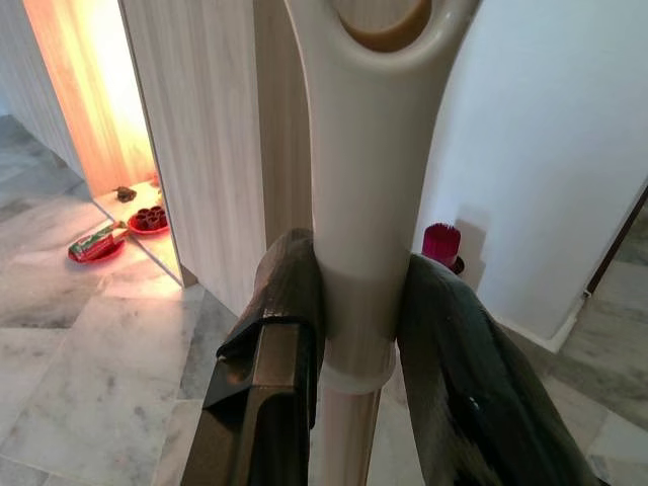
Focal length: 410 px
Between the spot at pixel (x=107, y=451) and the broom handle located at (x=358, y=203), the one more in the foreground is the broom handle located at (x=358, y=203).
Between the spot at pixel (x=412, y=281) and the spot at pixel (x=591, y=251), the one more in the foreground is the spot at pixel (x=412, y=281).
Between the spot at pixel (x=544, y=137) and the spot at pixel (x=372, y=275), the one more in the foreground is the spot at pixel (x=372, y=275).
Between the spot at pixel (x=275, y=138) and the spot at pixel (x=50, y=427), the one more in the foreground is the spot at pixel (x=275, y=138).
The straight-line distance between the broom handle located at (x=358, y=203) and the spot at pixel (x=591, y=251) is 89.8cm.
